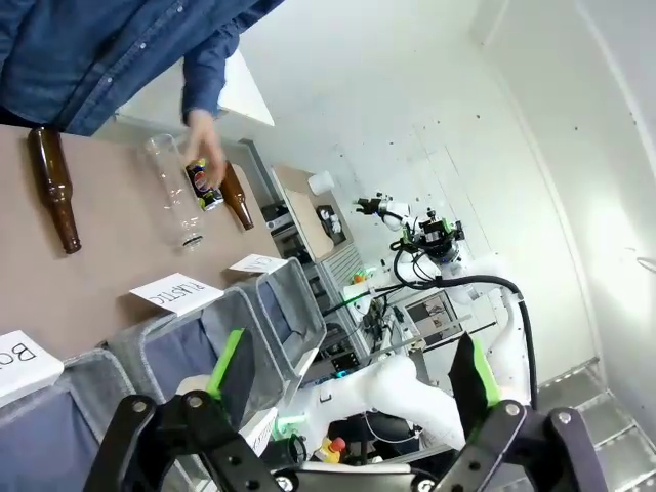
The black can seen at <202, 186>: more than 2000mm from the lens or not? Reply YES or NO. NO
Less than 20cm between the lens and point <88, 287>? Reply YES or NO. NO
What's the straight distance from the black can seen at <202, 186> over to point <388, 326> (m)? 1.849m
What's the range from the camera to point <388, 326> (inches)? 94.3in
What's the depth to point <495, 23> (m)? 2.251m
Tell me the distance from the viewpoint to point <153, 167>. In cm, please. 70.4cm
